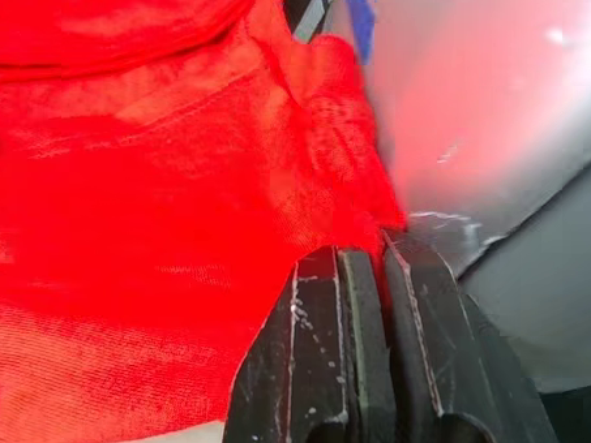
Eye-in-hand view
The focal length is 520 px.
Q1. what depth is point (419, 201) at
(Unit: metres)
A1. 0.108

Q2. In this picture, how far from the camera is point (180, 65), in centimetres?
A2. 21.5

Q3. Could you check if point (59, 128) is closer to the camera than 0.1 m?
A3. no

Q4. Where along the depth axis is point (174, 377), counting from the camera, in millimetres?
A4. 106

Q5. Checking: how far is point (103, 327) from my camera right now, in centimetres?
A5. 11.1

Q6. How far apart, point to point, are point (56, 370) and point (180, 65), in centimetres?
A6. 14.4

